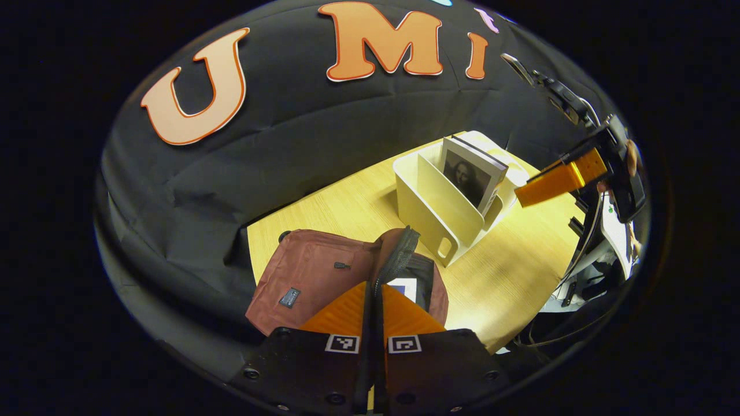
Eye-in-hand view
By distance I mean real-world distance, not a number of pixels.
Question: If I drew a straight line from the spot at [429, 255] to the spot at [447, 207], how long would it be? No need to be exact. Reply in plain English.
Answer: The spot at [447, 207] lies at a distance from the spot at [429, 255] of about 14 cm.

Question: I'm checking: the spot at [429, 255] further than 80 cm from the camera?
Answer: no

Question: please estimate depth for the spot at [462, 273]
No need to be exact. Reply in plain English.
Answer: Seen from the camera, the spot at [462, 273] lies at a depth of 39 cm.

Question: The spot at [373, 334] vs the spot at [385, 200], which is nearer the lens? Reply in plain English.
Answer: Looking at the spot at [373, 334] and the spot at [385, 200], the camera sits closer to the spot at [373, 334].

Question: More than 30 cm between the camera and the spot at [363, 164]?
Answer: yes

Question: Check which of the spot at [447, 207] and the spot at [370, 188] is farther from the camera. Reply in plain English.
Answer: Comparing how far the spot at [447, 207] and the spot at [370, 188] are from the camera, the farther is the spot at [370, 188].

